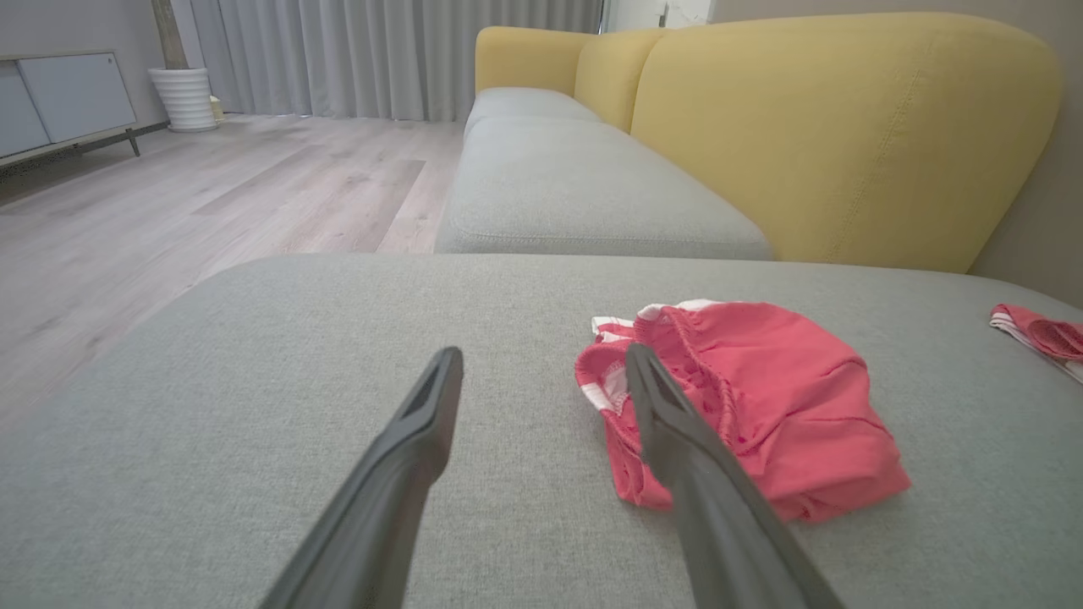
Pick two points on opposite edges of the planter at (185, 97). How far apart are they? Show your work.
Real size ≈ 27.5 cm
Edge pixels: (164, 102), (210, 93)
Apparent size = √((210 - 164)² + (102 - 93)²) = 47 px
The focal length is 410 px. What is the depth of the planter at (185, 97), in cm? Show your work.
Depth = focal length · real size / apparent size = 410 · 27.5 / 47 = 239.9 cm
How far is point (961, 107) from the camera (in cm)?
51.7
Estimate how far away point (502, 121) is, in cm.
132.7
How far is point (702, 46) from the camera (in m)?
1.052
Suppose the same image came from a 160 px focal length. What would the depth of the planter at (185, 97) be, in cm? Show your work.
Depth = focal length · real size / apparent size = 160 · 27.5 / 47 = 93.6 cm
